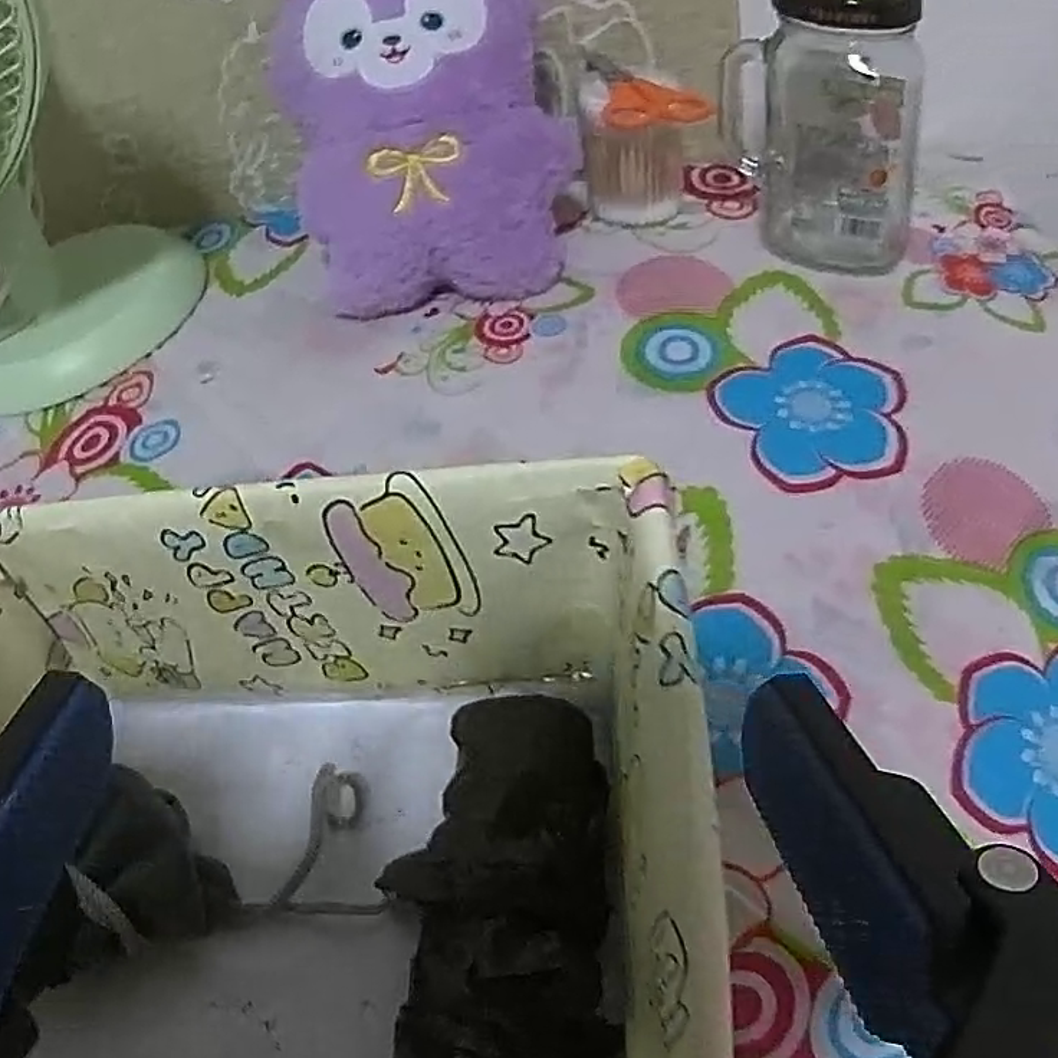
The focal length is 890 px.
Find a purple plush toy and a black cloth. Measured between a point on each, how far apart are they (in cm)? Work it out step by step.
Purple plush toy: pixel (403, 46), depth ~ 39.1 cm
Black cloth: pixel (499, 1027), depth ~ 15.9 cm
Gap across the image ~ 31.4 cm
Depth gap = 39.1 - 15.9 = 23.2 cm
Distance = sqrt(gap across the image**2 + depth gap**2) = sqrt(31.4**2 + 23.2**2) = 39.0 cm
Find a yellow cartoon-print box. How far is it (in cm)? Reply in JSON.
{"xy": [259, 630], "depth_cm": 23.9}
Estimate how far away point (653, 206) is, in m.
0.456
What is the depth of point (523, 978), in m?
0.167
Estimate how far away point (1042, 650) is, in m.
0.233
